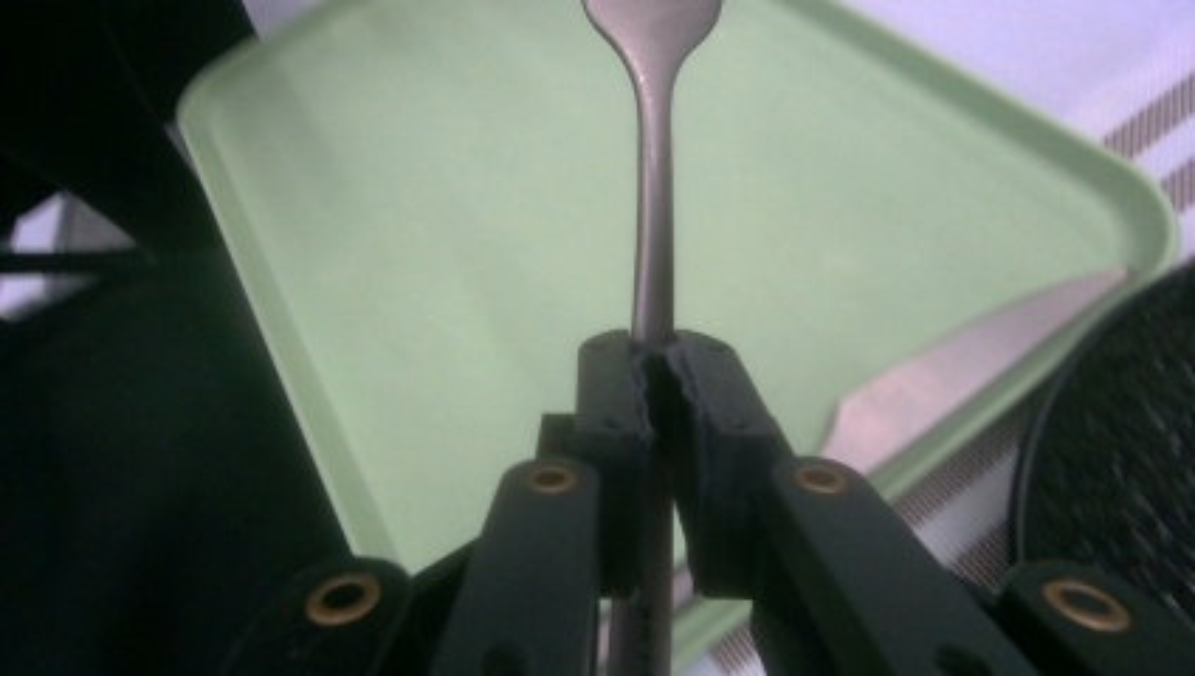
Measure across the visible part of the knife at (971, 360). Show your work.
Actual size ≈ 1.8 cm
Edge pixels: (954, 334), (988, 385)
Size in the image = √((988 - 954)² + (385 - 334)²) = 61 px
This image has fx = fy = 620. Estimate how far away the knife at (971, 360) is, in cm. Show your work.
Distance from the camera = focal length × actual size / size in the image = 620 × 1.8 / 61 = 18.3 cm
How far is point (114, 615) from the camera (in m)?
0.22
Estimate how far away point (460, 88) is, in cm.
29.5
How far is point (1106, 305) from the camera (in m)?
0.18
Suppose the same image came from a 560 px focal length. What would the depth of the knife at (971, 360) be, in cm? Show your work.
Distance from the camera = focal length × actual size / size in the image = 560 × 1.8 / 61 = 16.5 cm
